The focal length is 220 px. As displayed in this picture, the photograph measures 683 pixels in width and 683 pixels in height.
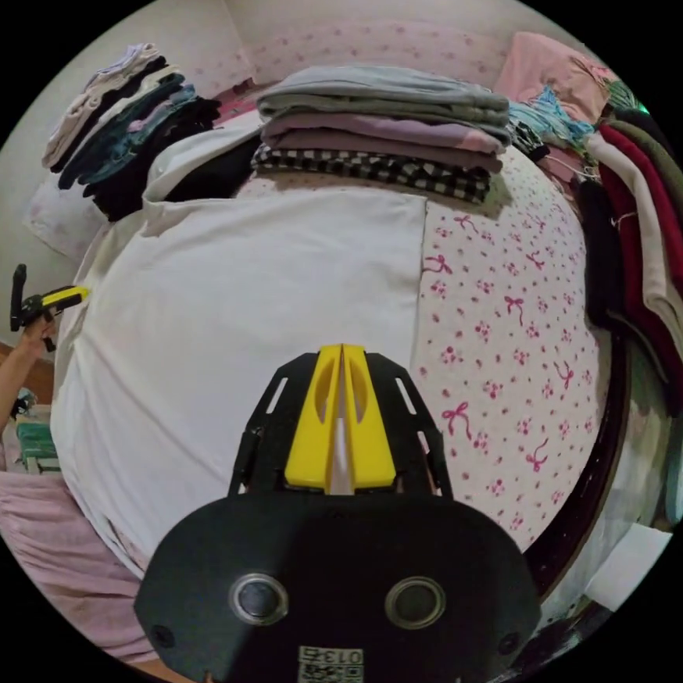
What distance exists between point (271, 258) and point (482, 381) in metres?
0.294

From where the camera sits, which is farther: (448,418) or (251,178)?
(251,178)

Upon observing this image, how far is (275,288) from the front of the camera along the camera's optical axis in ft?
0.843

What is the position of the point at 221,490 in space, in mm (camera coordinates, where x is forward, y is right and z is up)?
(189, -134, -166)

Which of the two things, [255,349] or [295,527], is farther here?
[255,349]

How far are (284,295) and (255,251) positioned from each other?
9.4 cm

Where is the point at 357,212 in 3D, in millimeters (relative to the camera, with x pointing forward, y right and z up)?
(284, 24, 183)

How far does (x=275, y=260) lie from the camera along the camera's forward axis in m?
0.271

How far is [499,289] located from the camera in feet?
0.747

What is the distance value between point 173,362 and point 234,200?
30.7cm

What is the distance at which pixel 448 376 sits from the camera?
0.675 feet

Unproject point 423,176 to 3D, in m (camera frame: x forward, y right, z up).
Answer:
(0.276, 0.129, 0.259)

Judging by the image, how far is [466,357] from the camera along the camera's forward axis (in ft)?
0.686

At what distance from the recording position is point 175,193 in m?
0.324

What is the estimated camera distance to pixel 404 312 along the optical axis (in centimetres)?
23.0

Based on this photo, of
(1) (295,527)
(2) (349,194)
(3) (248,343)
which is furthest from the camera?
(2) (349,194)

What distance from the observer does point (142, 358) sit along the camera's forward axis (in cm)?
25.2

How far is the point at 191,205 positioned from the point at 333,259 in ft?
1.106

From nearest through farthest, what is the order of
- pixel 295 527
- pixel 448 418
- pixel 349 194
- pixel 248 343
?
pixel 295 527 → pixel 448 418 → pixel 248 343 → pixel 349 194

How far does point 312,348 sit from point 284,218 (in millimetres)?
212

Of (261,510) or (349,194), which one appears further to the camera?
(349,194)

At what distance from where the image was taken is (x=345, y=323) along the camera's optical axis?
233 mm

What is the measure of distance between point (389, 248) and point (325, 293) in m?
0.100
